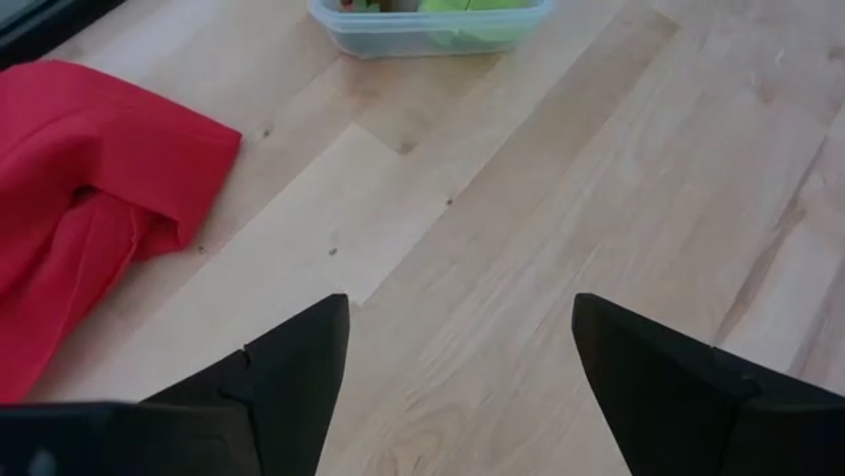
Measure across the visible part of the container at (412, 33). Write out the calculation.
Real size ≈ 14.1 cm
Opposite edges: (328, 29), (534, 29)
Size in pixels = 534 − 328 = 206 px
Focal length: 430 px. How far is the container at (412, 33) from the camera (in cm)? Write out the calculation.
Depth = focal length × real size / size in pixels = 430 × 14.1 / 206 = 29.4 cm
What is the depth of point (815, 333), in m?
0.278
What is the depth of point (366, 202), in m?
0.289
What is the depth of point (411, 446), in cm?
24.2
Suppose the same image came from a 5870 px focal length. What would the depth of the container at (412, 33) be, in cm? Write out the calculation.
Depth = focal length × real size / size in pixels = 5870 × 14.1 / 206 = 401.8 cm
